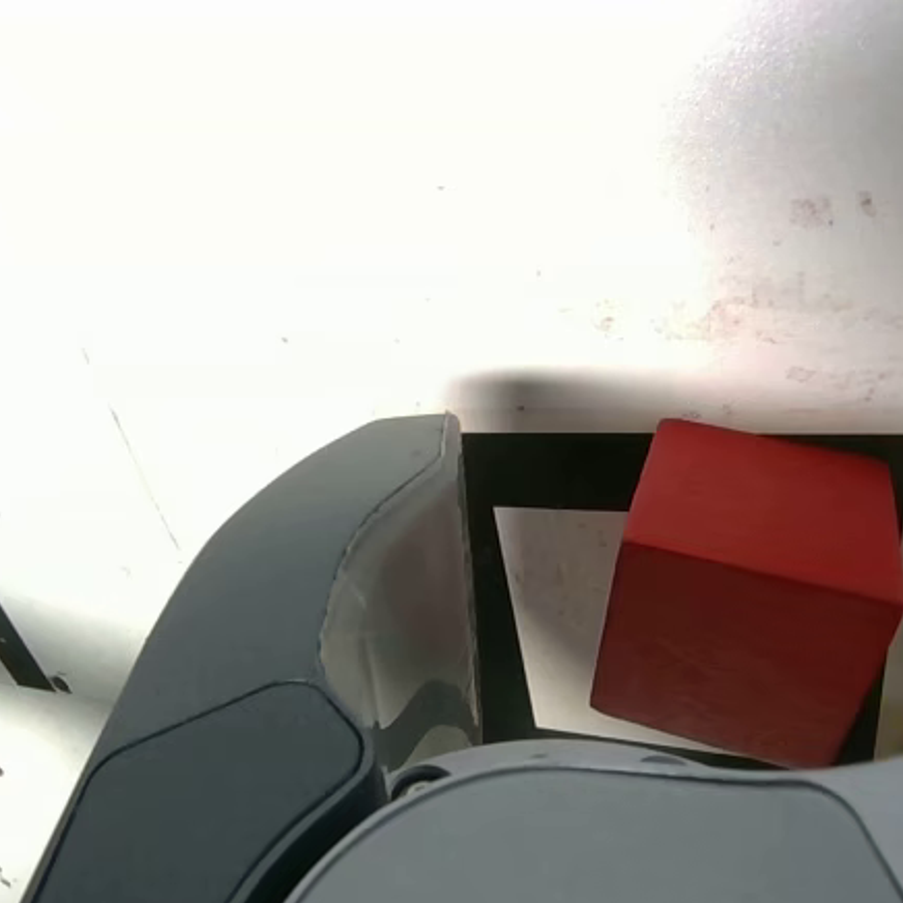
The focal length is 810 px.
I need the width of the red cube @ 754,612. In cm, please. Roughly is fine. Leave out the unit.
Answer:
4
